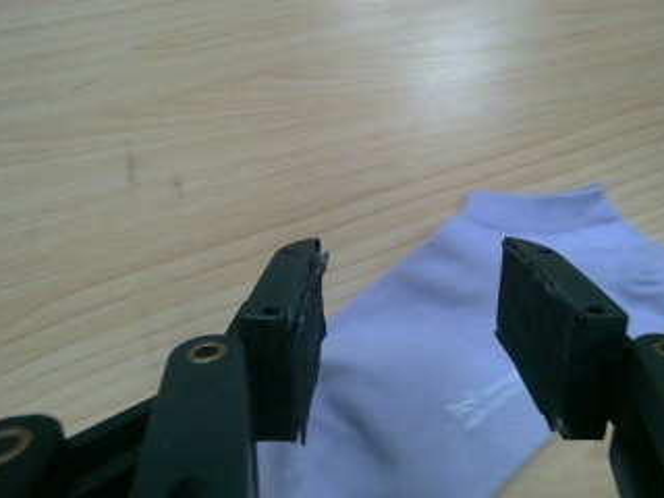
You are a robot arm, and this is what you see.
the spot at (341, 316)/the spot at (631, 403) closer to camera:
spot at (631, 403)
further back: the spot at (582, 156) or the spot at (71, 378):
spot at (582, 156)
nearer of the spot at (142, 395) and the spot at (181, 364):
spot at (181, 364)
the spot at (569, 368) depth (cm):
7
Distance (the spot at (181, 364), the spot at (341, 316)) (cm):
11
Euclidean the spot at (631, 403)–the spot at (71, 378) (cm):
17
